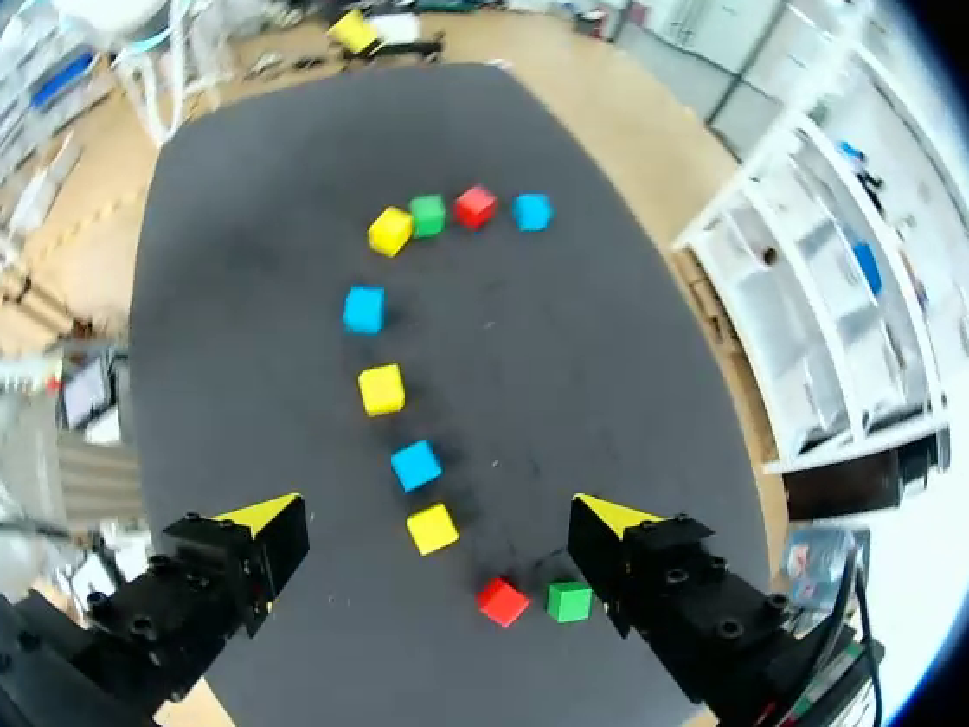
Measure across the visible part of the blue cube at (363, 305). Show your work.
True size ≈ 4.0 cm
Opposite edges: (363, 288), (363, 333)
Size in the image = 333 − 288 = 45 px
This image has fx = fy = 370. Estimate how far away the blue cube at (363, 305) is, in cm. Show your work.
Distance from the camera = focal length × true size ÷ size in the image = 370 × 4.0 ÷ 45 = 32.9 cm
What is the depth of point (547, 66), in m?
1.81
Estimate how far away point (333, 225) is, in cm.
37.0
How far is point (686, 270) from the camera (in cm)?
136.2
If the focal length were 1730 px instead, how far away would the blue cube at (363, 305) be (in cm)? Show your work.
Distance from the camera = focal length × true size ÷ size in the image = 1730 × 4.0 ÷ 45 = 153.8 cm
